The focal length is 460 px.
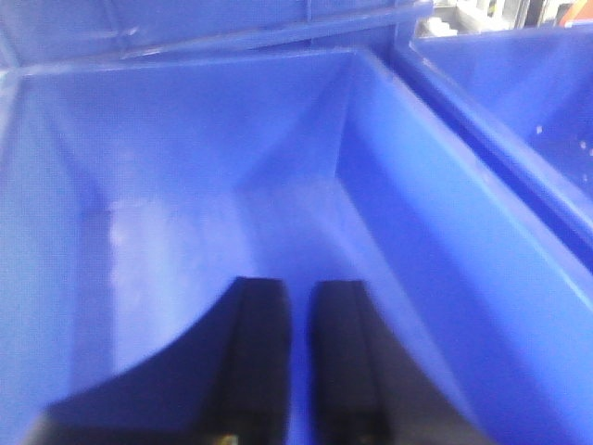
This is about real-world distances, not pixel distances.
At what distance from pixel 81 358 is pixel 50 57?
26.0cm

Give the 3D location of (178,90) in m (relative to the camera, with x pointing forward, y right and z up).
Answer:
(0.425, -0.099, 0.103)

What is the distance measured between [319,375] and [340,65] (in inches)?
16.32

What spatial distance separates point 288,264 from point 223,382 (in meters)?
0.379

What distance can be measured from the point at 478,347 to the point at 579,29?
460 mm

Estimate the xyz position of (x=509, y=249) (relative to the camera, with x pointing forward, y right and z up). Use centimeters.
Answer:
(27.8, 13.5, -2.9)

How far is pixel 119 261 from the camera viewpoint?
0.439 metres

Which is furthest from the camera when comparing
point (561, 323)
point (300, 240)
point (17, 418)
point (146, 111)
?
point (300, 240)

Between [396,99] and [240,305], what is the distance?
0.324 meters

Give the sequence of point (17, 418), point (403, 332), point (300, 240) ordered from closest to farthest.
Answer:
point (17, 418)
point (403, 332)
point (300, 240)

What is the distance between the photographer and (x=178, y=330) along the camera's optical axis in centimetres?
39.0

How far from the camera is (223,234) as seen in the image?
0.474 m

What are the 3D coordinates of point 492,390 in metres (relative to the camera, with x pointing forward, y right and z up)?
(0.317, 0.142, -0.130)

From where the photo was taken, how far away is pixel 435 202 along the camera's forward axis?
0.348 meters

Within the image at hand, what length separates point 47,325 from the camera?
0.337 metres

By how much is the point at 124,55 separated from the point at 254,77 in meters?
0.119

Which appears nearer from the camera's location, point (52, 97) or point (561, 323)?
point (561, 323)

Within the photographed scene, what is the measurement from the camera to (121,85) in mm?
408

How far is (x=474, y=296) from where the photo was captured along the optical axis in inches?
12.61

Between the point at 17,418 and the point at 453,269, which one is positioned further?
the point at 453,269

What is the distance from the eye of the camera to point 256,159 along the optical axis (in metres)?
0.497

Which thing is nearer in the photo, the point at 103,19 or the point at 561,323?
the point at 561,323

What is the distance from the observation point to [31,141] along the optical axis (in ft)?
1.241
